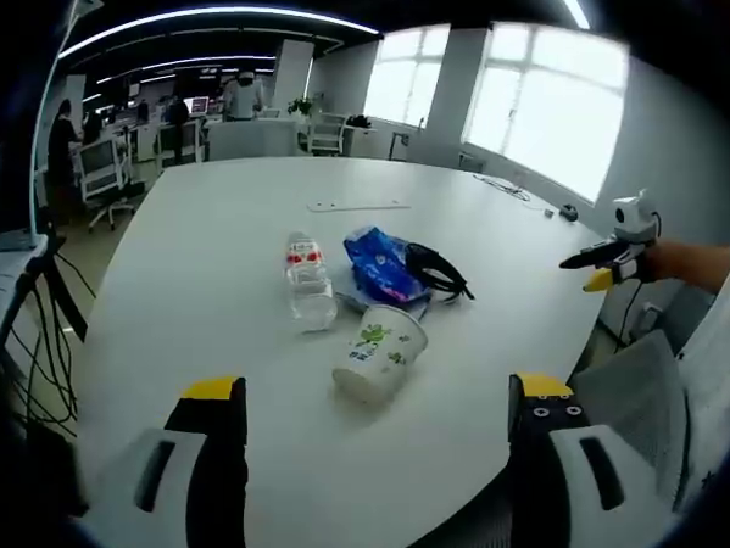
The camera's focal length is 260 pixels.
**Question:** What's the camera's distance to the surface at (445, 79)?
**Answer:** Approximately 2.50 meters

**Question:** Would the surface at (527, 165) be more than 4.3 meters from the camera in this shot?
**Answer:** No

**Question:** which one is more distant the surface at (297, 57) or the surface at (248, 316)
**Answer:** The surface at (297, 57)

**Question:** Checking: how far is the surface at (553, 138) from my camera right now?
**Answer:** Approximately 1.71 meters

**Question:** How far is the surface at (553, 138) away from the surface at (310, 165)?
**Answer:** Approximately 2.34 meters

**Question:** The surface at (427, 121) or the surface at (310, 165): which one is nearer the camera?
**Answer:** The surface at (310, 165)

